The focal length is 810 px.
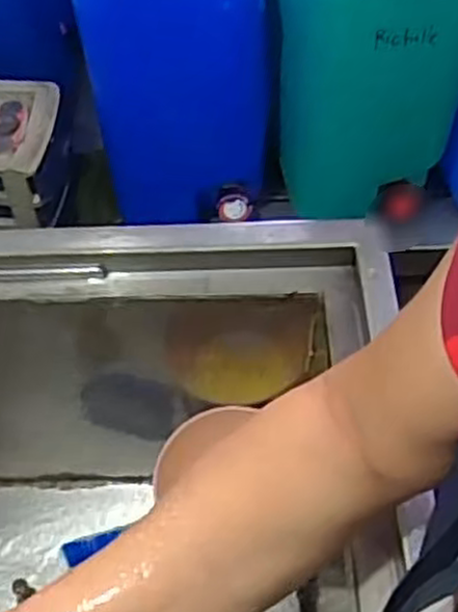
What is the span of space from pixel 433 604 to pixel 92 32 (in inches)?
21.67

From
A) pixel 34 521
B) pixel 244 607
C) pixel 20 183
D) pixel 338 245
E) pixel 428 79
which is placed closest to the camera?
pixel 244 607

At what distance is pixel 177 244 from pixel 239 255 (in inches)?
1.99

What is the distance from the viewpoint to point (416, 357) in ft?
1.24

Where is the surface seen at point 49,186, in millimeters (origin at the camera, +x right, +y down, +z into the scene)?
(-191, -127, 848)

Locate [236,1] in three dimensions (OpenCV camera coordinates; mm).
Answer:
(6, -261, 674)

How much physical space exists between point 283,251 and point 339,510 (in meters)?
0.26

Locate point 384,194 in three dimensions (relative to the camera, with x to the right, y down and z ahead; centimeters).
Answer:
(17.2, -12.3, 88.8)

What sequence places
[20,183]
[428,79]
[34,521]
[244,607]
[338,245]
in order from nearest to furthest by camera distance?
[244,607], [338,245], [428,79], [20,183], [34,521]

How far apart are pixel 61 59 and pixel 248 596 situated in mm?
882

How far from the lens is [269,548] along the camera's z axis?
1.383 feet

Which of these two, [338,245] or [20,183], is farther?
[20,183]

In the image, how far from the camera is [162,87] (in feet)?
2.48

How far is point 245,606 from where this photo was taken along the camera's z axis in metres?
0.42

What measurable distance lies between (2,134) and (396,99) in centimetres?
41.1

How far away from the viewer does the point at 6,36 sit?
1.03 metres

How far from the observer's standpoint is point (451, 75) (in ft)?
2.48

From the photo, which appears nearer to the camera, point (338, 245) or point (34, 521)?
point (338, 245)

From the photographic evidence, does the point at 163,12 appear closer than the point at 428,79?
Yes

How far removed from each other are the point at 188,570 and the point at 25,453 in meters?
0.61

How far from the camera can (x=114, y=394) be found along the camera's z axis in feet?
3.38

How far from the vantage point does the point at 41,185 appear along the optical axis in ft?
2.74

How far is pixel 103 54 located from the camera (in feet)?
2.33
